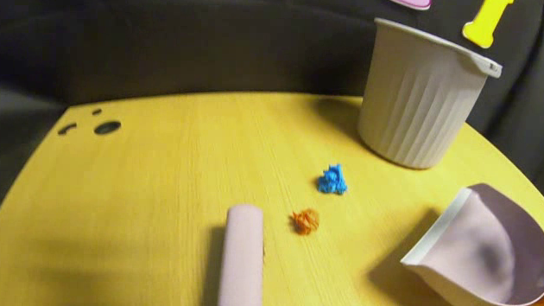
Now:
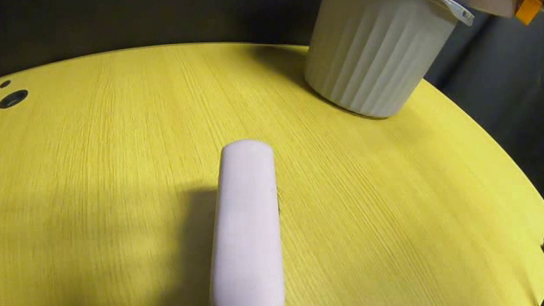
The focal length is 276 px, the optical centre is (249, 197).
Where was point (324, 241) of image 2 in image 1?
[361, 259]
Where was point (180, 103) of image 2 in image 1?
[255, 146]
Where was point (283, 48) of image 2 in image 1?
[340, 100]
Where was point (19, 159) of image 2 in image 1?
[117, 172]
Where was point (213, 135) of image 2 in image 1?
[281, 173]
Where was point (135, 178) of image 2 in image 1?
[218, 199]
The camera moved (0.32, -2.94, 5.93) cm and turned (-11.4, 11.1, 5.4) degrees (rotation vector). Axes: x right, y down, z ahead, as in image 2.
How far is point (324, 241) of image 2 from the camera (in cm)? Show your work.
Match in image 1: (361, 259)
Lens distortion: too large to triangulate
Depth ≈ 20.1 cm
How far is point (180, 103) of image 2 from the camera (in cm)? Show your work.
Match in image 1: (255, 146)
Lens distortion: too large to triangulate
Depth ≈ 27.0 cm
